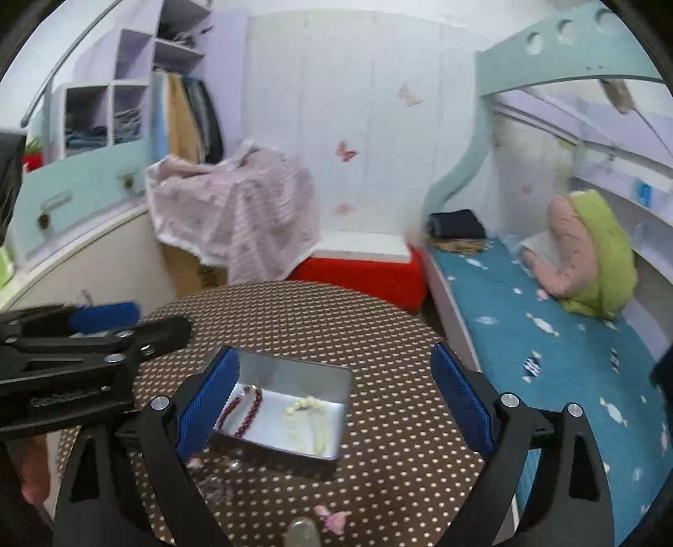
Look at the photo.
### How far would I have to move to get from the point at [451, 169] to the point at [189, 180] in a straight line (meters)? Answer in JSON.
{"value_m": 1.396}

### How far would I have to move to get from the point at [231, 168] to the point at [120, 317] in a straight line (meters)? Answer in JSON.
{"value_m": 1.360}

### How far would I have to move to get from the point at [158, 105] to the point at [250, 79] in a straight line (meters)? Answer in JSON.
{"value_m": 0.631}

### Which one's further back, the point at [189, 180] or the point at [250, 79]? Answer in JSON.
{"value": "point at [250, 79]"}

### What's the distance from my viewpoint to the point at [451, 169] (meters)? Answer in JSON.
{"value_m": 1.350}

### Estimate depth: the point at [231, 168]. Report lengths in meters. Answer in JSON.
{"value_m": 1.265}

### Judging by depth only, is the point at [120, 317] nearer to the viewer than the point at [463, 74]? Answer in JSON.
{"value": true}

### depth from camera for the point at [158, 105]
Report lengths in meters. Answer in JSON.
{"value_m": 0.784}

